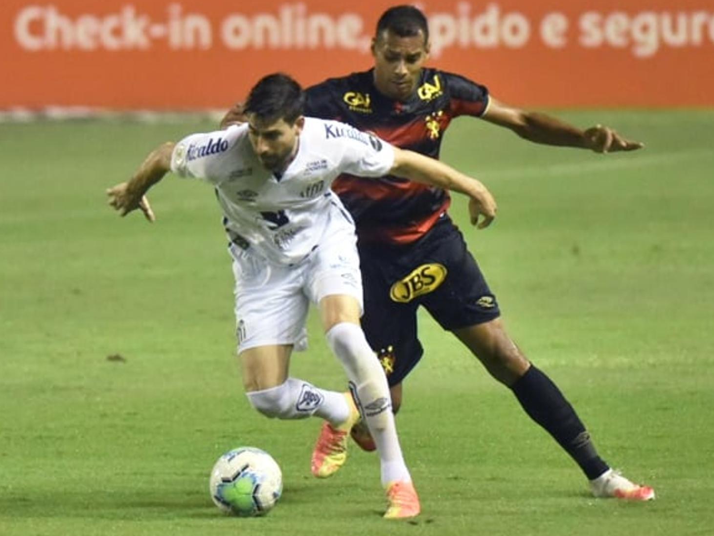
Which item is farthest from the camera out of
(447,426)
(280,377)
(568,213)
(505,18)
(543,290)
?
(505,18)

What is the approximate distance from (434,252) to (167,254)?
1731cm

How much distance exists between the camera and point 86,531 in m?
17.1

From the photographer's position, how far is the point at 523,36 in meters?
53.8

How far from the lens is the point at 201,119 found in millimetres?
54964

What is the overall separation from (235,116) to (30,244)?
63.4ft

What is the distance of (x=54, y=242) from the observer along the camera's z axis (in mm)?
37989

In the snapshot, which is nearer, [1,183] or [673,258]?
[673,258]

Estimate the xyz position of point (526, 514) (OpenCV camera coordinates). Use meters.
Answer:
(0.66, 0.96, 17.58)

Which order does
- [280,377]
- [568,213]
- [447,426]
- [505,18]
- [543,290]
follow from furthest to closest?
[505,18]
[568,213]
[543,290]
[447,426]
[280,377]

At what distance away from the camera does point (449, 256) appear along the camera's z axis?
760 inches

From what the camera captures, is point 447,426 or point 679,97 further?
point 679,97

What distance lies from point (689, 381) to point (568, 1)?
96.7 ft

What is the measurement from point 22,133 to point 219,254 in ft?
65.4

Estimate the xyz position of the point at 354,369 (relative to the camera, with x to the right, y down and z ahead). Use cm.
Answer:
(-1, 40, 1764)

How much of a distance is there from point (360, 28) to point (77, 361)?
89.5 feet

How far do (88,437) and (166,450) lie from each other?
2.76 ft

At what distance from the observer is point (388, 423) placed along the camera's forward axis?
17.7m

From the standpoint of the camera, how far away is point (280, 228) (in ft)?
59.6

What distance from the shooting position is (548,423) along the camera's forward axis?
18675 millimetres

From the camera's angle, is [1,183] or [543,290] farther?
[1,183]

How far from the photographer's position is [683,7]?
53.6 meters

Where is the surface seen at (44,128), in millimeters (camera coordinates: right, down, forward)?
(-3958, -1762, 56923)
